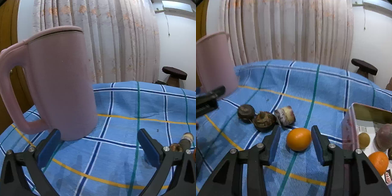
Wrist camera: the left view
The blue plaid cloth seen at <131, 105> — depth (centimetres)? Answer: 22.9 centimetres.
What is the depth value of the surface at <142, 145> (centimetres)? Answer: The surface at <142, 145> sits about 8.6 centimetres away.
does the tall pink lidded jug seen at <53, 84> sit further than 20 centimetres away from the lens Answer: no
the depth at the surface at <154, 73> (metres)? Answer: Estimated at 1.860 metres.
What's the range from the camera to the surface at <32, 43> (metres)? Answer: That's 0.087 metres.
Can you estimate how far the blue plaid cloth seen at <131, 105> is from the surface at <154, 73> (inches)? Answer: approx 84.5 inches
